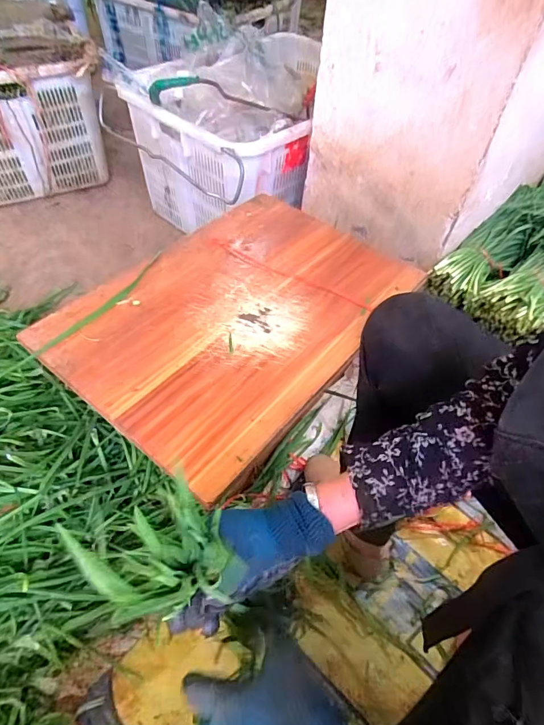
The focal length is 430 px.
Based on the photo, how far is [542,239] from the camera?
971 millimetres

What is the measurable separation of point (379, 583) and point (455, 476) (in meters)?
0.44

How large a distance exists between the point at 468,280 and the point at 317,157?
1.421 ft

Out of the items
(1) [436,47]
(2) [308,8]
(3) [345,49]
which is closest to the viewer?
(1) [436,47]

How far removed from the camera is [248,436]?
0.54 metres

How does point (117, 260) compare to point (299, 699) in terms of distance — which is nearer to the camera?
point (299, 699)

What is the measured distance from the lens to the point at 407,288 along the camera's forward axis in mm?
757

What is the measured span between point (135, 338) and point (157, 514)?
0.32 m

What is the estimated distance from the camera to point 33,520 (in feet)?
2.10

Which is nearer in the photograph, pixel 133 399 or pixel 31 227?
pixel 133 399

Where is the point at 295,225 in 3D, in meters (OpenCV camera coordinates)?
(0.046, -0.266, 0.843)

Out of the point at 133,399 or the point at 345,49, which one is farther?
the point at 345,49

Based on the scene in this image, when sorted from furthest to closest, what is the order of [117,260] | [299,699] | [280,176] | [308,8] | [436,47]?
[308,8] > [117,260] > [280,176] > [436,47] > [299,699]

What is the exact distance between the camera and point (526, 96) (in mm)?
747

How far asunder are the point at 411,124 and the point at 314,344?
0.49 metres

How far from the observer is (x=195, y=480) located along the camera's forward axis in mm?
500

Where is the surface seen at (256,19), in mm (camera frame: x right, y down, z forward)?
(-51, -1112, 1403)

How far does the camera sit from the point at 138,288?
2.300ft

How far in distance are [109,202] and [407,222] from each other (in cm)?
91.6

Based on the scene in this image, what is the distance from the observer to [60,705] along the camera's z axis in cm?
59.7

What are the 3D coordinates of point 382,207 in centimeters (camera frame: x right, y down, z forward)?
(24.3, -34.1, 95.5)

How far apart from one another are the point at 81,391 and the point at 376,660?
0.58m

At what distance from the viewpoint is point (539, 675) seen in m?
0.30
